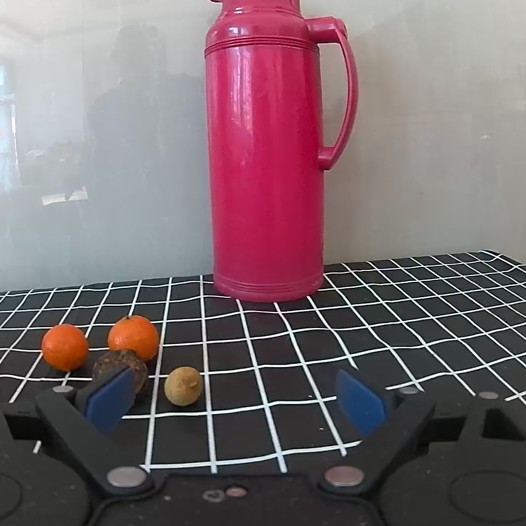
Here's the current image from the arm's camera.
If the camera were centred on the tall pink thermos and should pan to centre the small yellowish fruit near (183, 386), which pan direction would be an error, left or right?
=> right
Would pulling the small yellowish fruit near (183, 386) toward the tall pink thermos mean dragging it to the right in the image?
=> yes
Stretching a string straight from the camera to each, which of the tall pink thermos or the small yellowish fruit near (183, 386) needs more string?
=> the tall pink thermos
If the rule is 'grab the tall pink thermos unless it is closer to the camera than the small yellowish fruit near (183, 386)', should the tall pink thermos be grabbed?
=> yes
